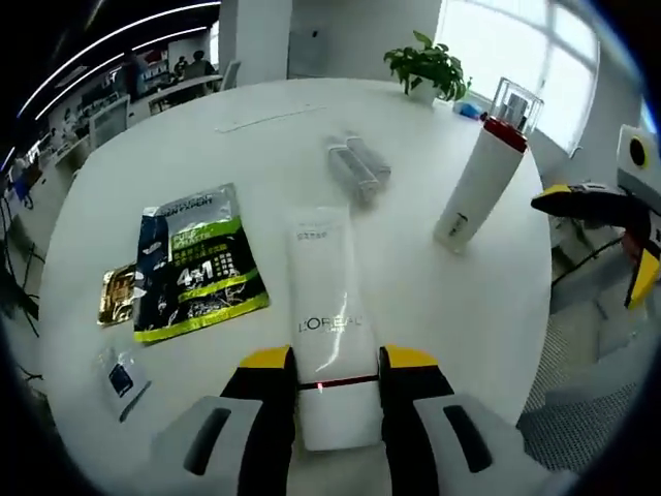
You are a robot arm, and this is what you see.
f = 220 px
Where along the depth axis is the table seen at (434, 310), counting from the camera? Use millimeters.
Around 157 mm.
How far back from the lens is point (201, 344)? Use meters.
Around 0.120 m.
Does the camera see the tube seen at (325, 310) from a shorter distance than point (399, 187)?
Yep.
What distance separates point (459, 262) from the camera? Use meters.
Around 0.192 m.
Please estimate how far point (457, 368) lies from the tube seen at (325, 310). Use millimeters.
Around 110 mm.
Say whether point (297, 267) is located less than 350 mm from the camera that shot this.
Yep.
